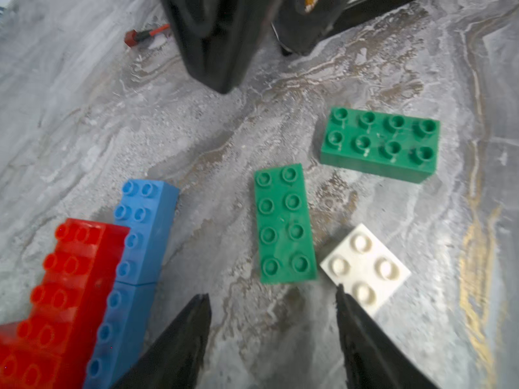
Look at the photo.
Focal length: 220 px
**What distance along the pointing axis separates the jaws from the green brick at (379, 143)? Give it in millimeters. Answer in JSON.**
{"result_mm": 62}

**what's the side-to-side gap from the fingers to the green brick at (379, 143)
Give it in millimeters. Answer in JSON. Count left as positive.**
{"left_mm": -62}

